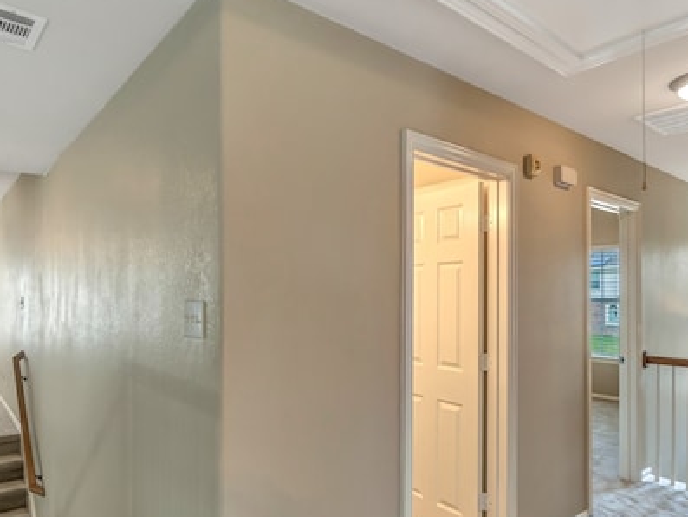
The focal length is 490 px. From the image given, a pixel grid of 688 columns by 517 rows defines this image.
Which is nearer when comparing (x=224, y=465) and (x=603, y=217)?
(x=224, y=465)

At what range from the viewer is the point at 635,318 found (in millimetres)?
3614

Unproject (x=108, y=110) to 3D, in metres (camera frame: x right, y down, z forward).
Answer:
(-1.23, -0.76, 2.65)

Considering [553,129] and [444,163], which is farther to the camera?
[553,129]

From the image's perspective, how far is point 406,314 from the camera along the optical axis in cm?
198

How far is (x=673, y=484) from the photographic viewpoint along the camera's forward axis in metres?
3.50

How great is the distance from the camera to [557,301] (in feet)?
9.07

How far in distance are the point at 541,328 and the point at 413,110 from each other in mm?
1411

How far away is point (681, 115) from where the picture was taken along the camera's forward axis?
109 inches

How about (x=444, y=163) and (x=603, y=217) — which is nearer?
(x=444, y=163)

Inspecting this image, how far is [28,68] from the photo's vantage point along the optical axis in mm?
2258

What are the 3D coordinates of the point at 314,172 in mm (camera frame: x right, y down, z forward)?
(-100, -293, 1741)

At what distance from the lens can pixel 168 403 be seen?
72.3 inches

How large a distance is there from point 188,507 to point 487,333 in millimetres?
1676

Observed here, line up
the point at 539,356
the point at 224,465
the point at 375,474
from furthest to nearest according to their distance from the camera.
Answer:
the point at 539,356
the point at 375,474
the point at 224,465

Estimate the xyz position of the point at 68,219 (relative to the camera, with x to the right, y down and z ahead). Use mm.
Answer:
(-1815, -242, 3284)

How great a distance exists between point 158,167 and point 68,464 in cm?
239

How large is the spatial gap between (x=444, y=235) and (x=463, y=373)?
81 cm

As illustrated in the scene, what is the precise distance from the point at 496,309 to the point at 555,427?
83 centimetres

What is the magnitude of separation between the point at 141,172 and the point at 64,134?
1.34 m

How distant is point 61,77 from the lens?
235cm

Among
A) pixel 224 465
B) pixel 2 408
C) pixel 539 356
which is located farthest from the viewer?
pixel 2 408

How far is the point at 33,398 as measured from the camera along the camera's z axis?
170 inches
